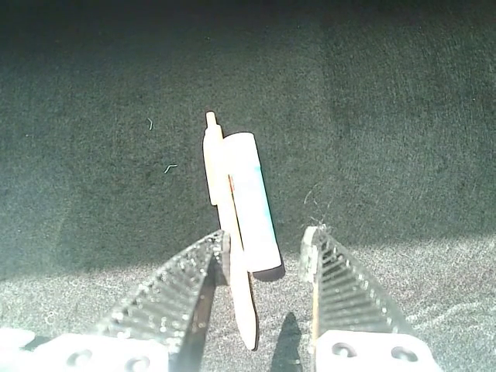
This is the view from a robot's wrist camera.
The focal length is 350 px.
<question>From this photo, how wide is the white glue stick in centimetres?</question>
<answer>2.0</answer>
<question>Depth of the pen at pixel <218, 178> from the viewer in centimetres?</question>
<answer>22.6</answer>
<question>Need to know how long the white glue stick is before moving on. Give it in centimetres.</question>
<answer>8.9</answer>
